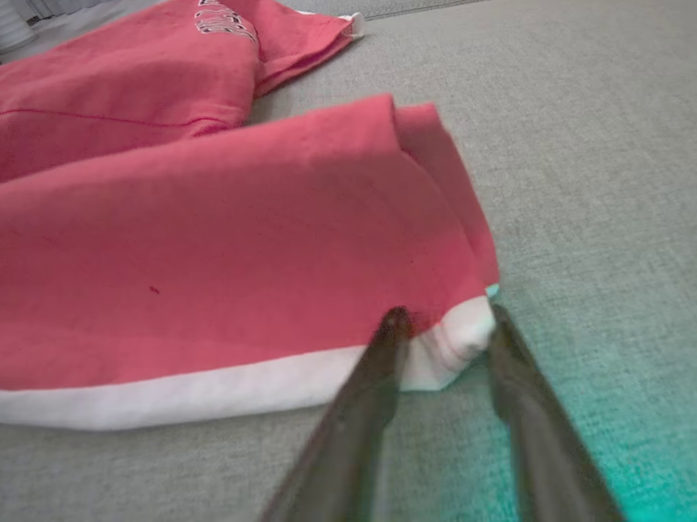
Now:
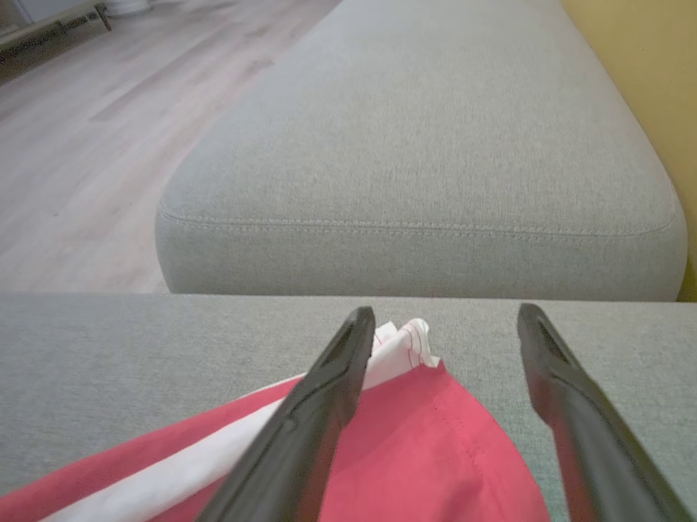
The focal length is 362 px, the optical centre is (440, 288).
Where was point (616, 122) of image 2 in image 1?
out of view
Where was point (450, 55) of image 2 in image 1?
out of view
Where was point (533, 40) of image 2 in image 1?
out of view
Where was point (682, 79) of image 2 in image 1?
out of view
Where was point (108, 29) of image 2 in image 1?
out of view
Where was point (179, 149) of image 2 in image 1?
hidden
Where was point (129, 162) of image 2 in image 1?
hidden
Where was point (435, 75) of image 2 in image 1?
out of view
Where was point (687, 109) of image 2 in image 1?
out of view
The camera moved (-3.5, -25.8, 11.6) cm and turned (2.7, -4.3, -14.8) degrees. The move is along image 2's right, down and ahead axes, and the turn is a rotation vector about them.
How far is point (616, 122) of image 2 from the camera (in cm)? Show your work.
Match in image 1: out of view, so can't triangulate
Depth by eye ≈ 41.7 cm
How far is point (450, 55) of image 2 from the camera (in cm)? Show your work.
Match in image 1: out of view, so can't triangulate
Depth by eye ≈ 50.0 cm
